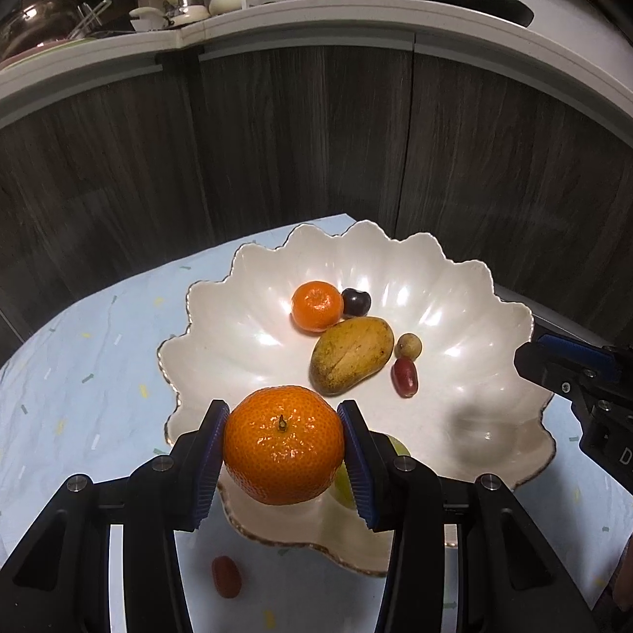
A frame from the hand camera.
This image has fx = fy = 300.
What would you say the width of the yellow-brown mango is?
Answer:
Just about 1.9 inches.
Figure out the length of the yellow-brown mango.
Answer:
Around 2.9 inches long.
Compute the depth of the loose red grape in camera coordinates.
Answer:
The loose red grape sits about 5.4 inches away.
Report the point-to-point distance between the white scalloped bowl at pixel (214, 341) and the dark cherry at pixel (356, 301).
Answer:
About 5.0 inches apart.
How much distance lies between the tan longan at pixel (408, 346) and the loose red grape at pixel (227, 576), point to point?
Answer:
My estimate is 8.4 inches.
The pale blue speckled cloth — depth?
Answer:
Looks like 10.0 inches.
